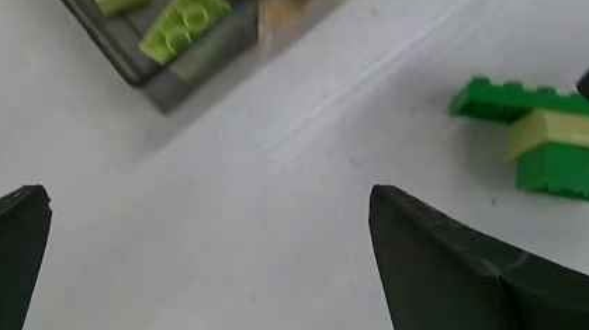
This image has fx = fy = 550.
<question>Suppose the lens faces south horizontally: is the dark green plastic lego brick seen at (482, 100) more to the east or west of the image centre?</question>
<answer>West</answer>
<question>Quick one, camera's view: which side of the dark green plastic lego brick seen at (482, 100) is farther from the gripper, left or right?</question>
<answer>Right</answer>
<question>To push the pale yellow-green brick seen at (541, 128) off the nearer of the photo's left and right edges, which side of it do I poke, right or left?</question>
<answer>Left</answer>
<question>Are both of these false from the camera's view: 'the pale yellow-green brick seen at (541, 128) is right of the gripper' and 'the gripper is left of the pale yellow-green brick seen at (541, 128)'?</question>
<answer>No</answer>
